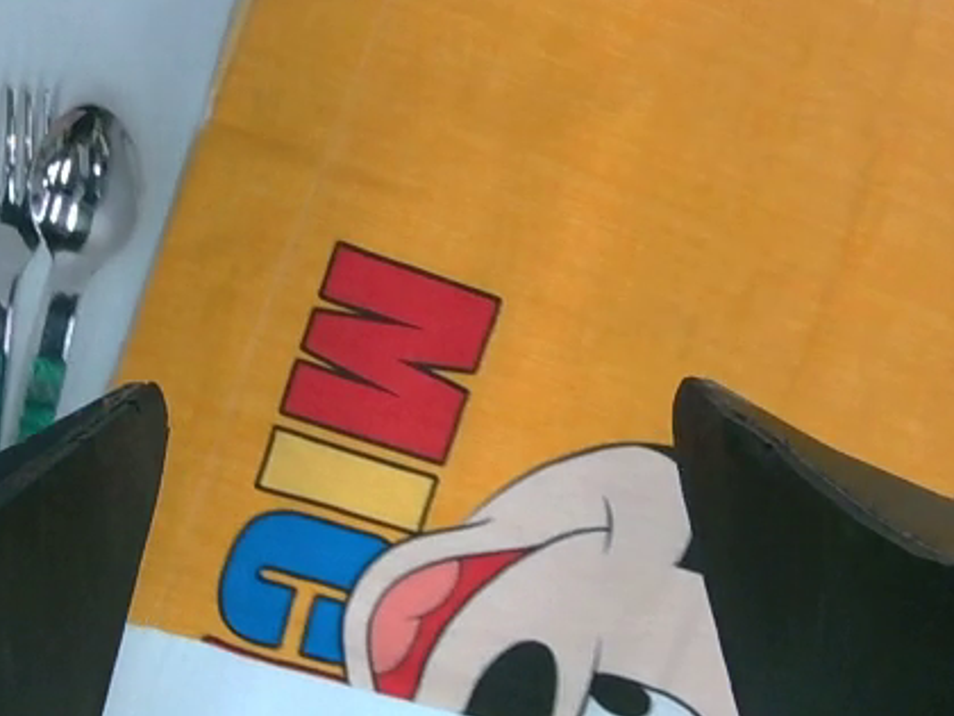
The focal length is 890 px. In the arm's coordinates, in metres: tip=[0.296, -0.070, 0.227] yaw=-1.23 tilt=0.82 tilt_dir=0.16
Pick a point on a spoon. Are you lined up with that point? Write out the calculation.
Spoon: pixel (85, 169)
Going straight down, the gripper lands at: (325, 304)
Gap right in the image ≈ -0.091 m
Gap up in the image ≈ 0.055 m
Image right, in the arm's axes = (cos(yaw), sin(yaw)) = (cos(-1.23), sin(-1.23)) = (0.334, -0.942)
Image up, in the arm's axes = (-sin(yaw), cos(yaw)) = (0.942, 0.334)
Move = gap right × image right + gap up × image up = -0.091 × (0.334, -0.942) + 0.055 × (0.942, 0.334) = (0.021, 0.104) m
New position = tip + move = (0.296, -0.070) + (0.021, 0.104) = (0.317, 0.034) m
Length of the move = √(0.021² + 0.104²) = 0.106 m
Lined up (within 0.02 m)? 0.106 ≥ 0.02, so no
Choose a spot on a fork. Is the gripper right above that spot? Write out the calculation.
Fork: pixel (19, 112)
Going straight down, the gripper lands at: (325, 304)
Gap right in the image ≈ -0.116 m
Gap up in the image ≈ 0.076 m
Image right, in the arm's axes = (cos(yaw), sin(yaw)) = (cos(-1.23), sin(-1.23)) = (0.334, -0.942)
Image up, in the arm's axes = (-sin(yaw), cos(yaw)) = (0.942, 0.334)
Move = gap right × image right + gap up × image up = -0.116 × (0.334, -0.942) + 0.076 × (0.942, 0.334) = (0.033, 0.135) m
New position = tip + move = (0.296, -0.070) + (0.033, 0.135) = (0.329, 0.065) m
Length of the move = √(0.033² + 0.135²) = 0.139 m
Lined up (within 0.02 m)? 0.139 ≥ 0.02, so no
